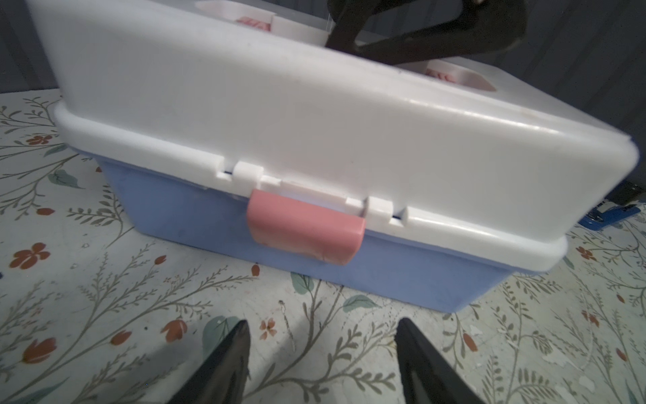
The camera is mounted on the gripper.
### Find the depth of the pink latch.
~9.8 centimetres

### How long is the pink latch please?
~5.1 centimetres

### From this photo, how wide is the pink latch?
~2.4 centimetres

